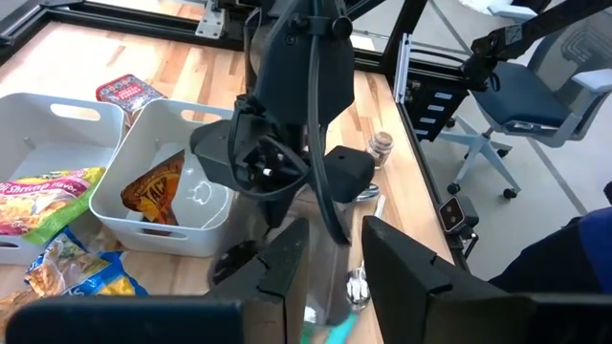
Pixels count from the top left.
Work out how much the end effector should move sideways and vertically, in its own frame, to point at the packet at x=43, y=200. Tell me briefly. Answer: You'd move 0.269 m left and 0.069 m down.
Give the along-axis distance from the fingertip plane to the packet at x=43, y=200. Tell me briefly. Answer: The packet at x=43, y=200 is 0.174 m ahead.
